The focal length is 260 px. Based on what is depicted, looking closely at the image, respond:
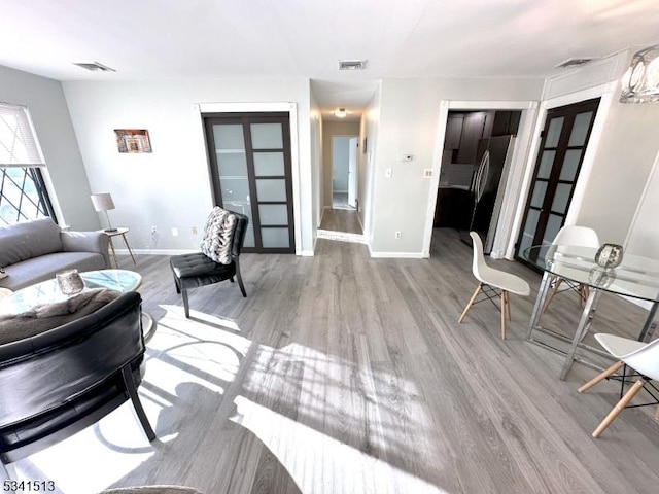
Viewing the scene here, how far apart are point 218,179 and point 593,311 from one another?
461 cm

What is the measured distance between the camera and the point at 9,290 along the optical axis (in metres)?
1.89

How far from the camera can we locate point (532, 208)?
358 cm

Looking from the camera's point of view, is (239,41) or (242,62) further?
(242,62)

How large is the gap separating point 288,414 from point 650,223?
144 inches

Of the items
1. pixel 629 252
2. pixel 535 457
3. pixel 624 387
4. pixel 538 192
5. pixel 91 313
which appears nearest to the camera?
pixel 91 313

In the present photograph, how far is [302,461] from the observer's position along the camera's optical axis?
127 cm

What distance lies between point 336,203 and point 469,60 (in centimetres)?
613

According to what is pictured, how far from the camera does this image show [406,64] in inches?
110

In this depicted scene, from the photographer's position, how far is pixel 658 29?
77.9 inches

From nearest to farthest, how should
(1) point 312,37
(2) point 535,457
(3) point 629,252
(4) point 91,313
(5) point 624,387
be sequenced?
1. (4) point 91,313
2. (2) point 535,457
3. (5) point 624,387
4. (1) point 312,37
5. (3) point 629,252

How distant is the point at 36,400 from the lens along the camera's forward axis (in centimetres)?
92

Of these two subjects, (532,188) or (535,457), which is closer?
(535,457)

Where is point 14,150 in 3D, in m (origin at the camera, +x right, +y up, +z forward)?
(-3.56, 1.09, 2.89)

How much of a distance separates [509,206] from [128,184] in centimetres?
559

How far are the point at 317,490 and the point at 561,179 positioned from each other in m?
3.98

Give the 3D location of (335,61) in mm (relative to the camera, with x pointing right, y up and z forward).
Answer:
(60, 1969, 2709)

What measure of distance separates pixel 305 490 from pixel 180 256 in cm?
235

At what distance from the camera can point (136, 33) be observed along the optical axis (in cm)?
209

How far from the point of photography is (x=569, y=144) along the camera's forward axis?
3.01m

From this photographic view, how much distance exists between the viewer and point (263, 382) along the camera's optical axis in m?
1.73

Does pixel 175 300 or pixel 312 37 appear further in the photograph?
pixel 175 300

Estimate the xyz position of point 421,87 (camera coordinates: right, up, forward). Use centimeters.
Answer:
(119, 205, 329)
